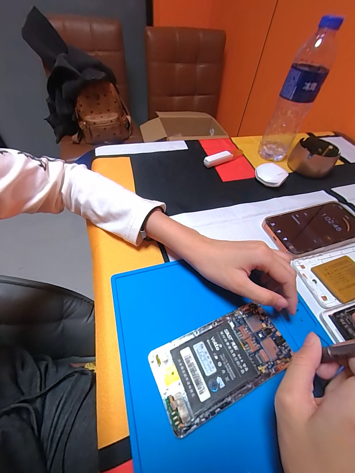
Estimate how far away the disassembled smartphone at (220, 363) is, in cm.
21.4
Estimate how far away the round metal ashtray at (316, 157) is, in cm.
43.5
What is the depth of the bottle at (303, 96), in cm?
39.5
